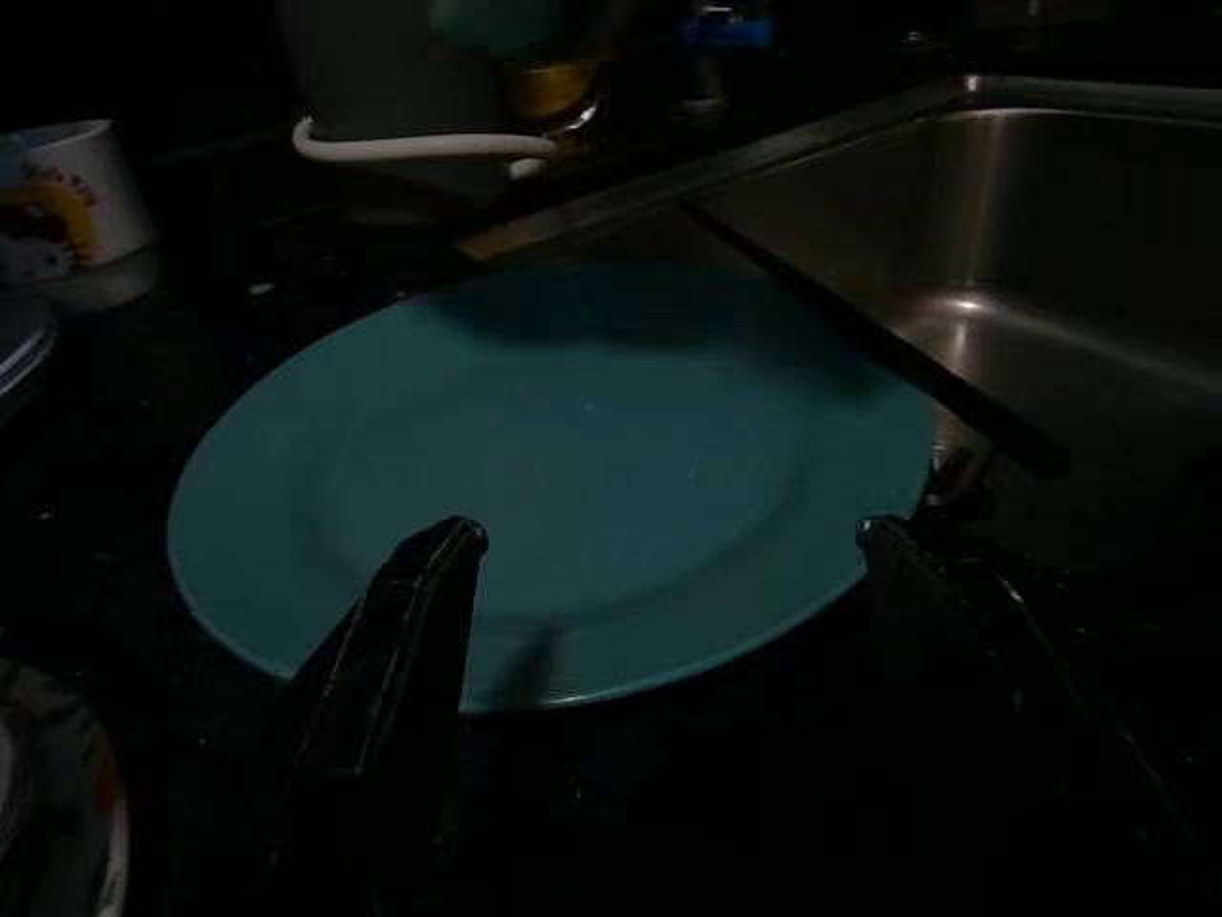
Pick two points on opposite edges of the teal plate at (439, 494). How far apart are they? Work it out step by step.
Actual size ≈ 20.1 cm
Endpoints: (173, 511), (926, 463)
Size in the image = √((926 − 173)² + (511 − 463)²) = 755 px
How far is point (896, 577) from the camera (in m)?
0.096
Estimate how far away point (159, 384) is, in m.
0.318
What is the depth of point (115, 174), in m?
0.387
